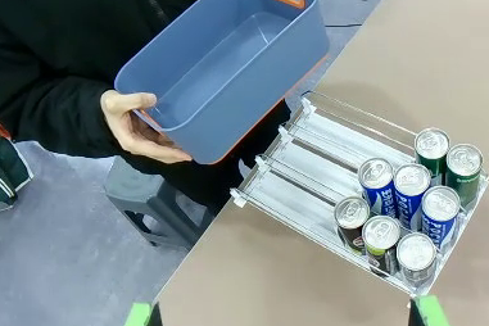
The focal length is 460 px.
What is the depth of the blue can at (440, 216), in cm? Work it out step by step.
Real size ~ 4.5 cm
Edge pixels: (422, 216), (456, 216)
Apparent size = 456 - 422 = 34 px
Depth = focal length * real size / apparent size = 460 * 4.5 / 34 = 60.9 cm
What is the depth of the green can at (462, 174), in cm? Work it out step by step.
Real size ~ 4.8 cm
Edge pixels: (445, 173), (479, 176)
Apparent size = sqrt((479 - 445)**2 + (176 - 173)**2) = 34 px
Depth = focal length * real size / apparent size = 460 * 4.8 / 34 = 64.9 cm
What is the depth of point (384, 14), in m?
0.982
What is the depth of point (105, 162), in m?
2.213
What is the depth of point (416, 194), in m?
0.608
